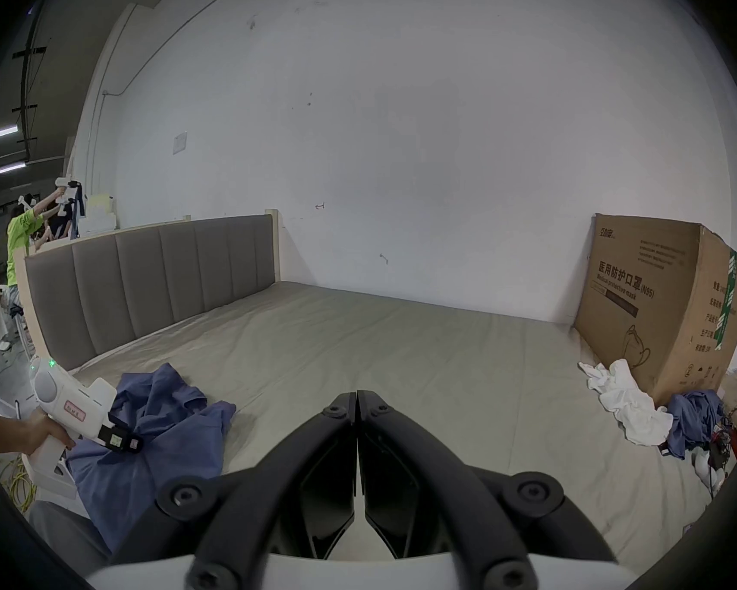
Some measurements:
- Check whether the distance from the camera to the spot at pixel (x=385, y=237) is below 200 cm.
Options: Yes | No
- Yes
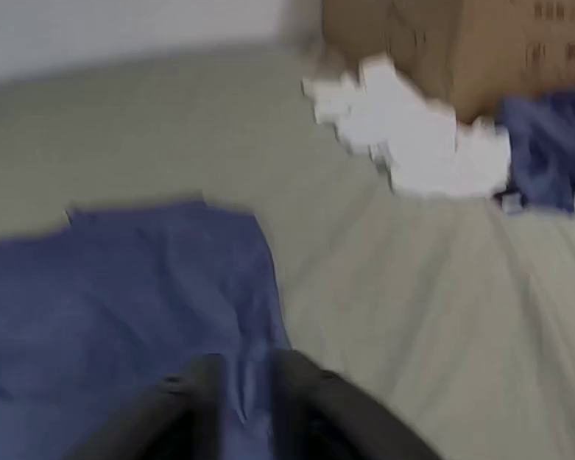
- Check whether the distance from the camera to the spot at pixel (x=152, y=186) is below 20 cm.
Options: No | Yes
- No
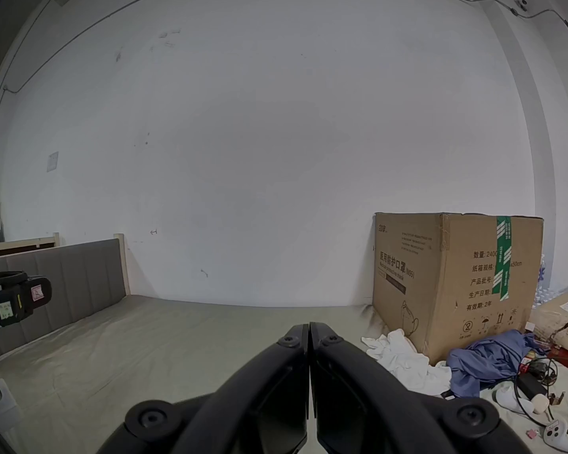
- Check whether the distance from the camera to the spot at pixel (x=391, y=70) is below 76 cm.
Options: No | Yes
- No
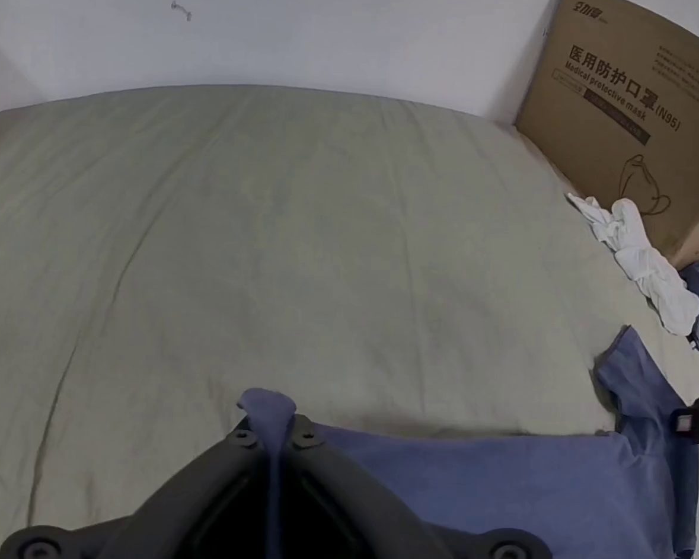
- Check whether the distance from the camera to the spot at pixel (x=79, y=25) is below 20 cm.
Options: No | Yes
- No
